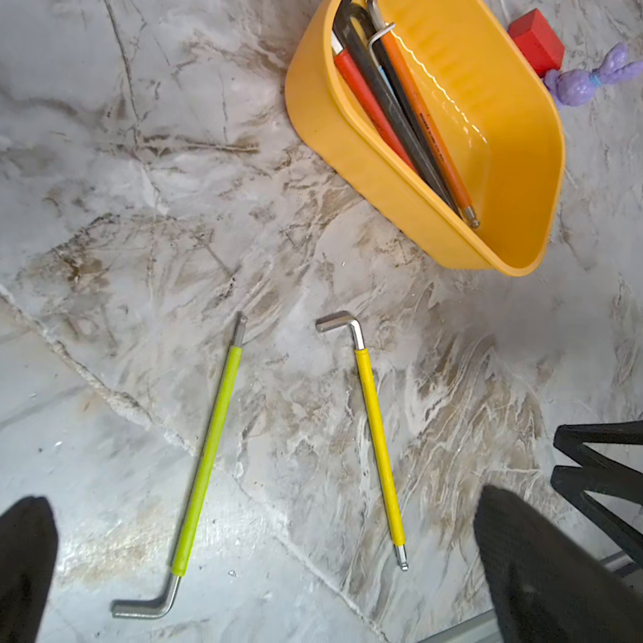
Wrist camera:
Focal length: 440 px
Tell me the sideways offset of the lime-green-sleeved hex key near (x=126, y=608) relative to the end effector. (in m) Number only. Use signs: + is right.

-0.074

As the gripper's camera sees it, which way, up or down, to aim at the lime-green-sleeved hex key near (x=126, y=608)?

down

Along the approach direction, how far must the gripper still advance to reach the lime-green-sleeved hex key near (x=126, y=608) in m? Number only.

0.069

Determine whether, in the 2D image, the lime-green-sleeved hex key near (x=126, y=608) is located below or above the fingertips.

below

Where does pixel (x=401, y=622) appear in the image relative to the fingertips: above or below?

below

